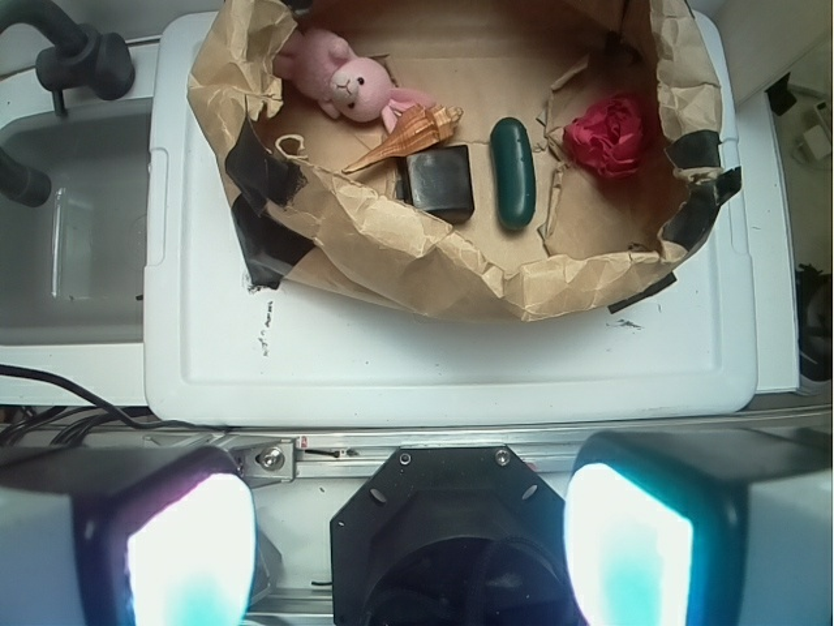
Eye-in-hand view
the green capsule measured length = 0.076 metres
the green capsule width across = 0.025 metres
the red paper width (real) = 0.048 metres
